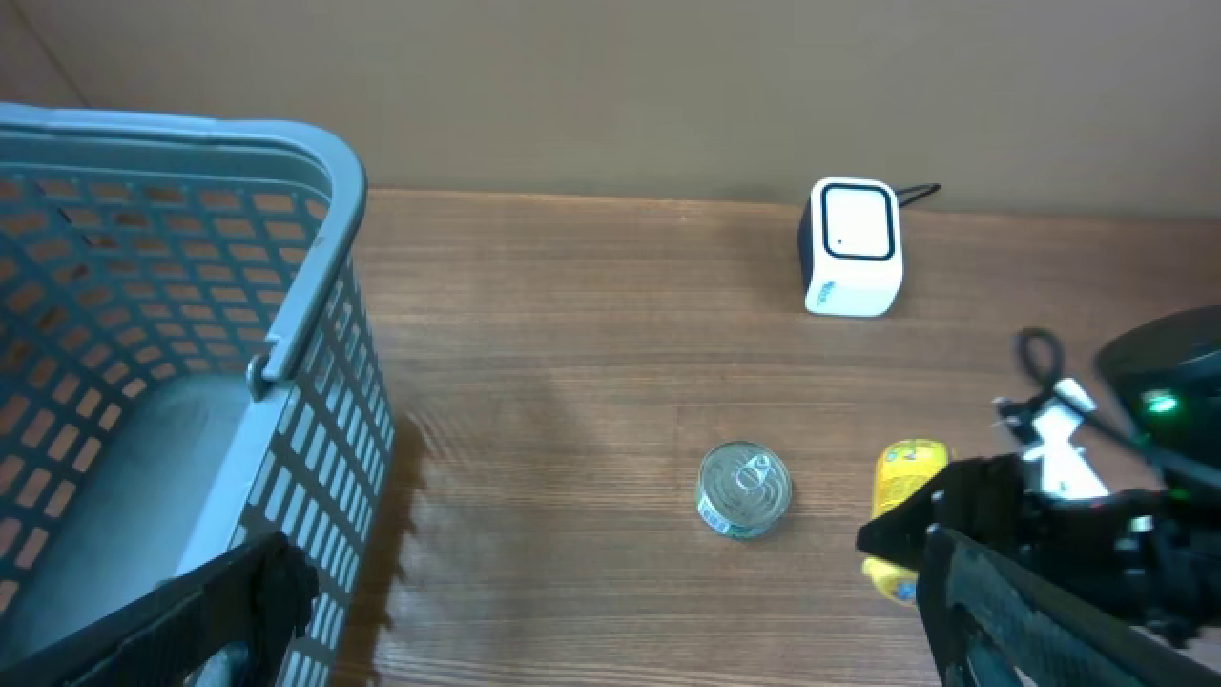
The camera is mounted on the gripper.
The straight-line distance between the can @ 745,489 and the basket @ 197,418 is 0.467m.
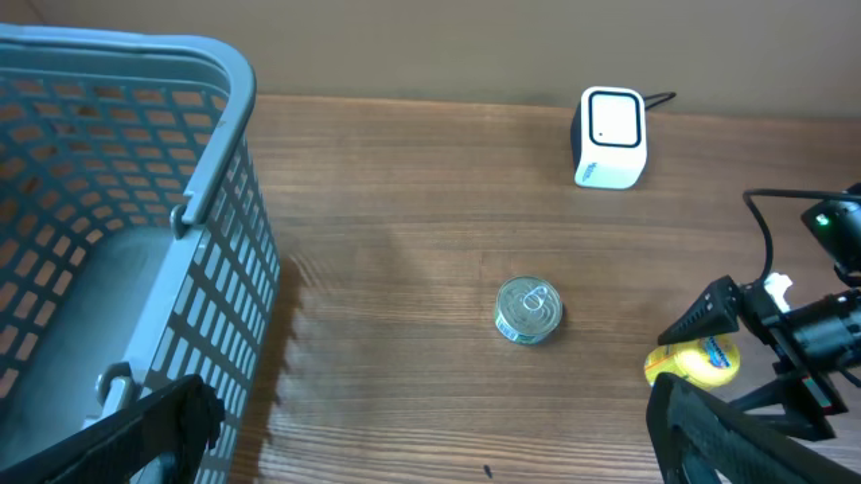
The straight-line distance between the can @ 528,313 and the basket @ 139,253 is 0.469m.
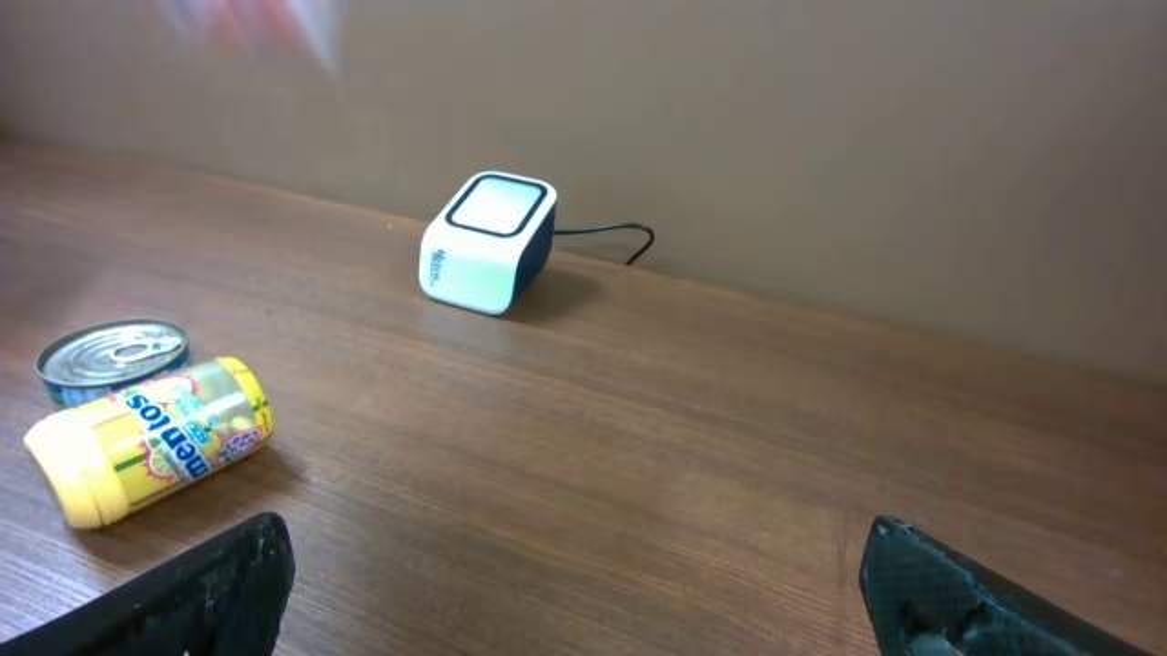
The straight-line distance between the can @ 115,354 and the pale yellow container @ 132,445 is 0.115m.
